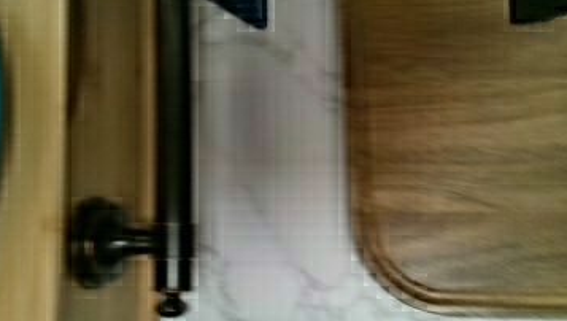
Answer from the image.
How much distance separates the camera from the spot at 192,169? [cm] 28.4
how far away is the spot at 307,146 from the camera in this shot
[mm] 358
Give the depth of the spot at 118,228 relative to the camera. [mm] 274
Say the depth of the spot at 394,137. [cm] 33.6
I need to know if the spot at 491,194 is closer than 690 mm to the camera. yes
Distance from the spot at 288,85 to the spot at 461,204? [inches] 5.9
